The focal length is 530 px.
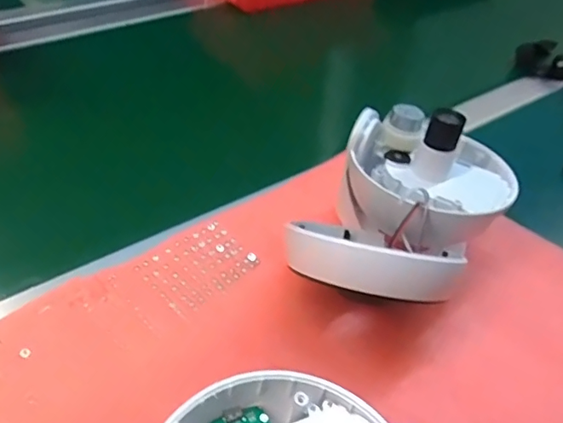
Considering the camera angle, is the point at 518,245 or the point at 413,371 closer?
the point at 413,371

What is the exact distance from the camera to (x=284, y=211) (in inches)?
17.92

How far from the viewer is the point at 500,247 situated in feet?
1.356

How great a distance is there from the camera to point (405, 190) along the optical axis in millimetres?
370

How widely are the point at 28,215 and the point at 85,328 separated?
87.1 centimetres

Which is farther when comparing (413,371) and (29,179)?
(29,179)

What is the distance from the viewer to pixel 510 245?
417mm

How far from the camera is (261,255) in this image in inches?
16.13

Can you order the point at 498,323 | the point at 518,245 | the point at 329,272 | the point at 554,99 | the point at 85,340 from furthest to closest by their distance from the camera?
the point at 554,99, the point at 518,245, the point at 498,323, the point at 85,340, the point at 329,272

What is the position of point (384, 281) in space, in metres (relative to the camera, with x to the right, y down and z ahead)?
(0.058, 0.039, 0.296)

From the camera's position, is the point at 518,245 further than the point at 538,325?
Yes

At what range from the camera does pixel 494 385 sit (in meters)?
0.342

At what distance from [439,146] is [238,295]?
0.175 meters

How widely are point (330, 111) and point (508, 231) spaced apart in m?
0.857

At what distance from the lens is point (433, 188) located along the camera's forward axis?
370 mm

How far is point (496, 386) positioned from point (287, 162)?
0.995m

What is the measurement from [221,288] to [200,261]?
0.030 meters

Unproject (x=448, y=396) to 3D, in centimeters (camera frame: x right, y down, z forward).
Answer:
(10.6, 11.7, 33.6)

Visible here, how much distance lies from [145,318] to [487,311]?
241 millimetres

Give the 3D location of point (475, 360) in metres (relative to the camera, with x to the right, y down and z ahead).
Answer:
(0.129, 0.099, 0.354)

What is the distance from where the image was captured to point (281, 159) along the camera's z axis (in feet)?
4.223

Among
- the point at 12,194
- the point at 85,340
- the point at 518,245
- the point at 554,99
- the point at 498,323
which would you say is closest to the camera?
the point at 85,340

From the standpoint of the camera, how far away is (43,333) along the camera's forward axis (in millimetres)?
334
